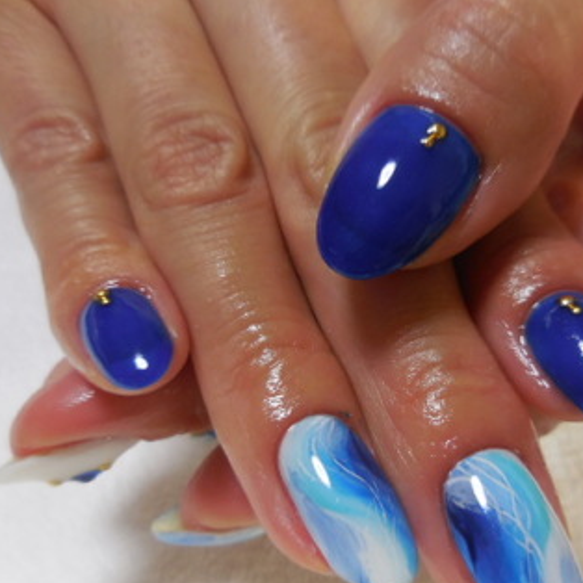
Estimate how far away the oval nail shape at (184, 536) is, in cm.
10.6
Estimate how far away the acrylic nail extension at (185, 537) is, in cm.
10.6
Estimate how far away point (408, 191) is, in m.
0.086
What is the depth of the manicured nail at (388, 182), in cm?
8.9
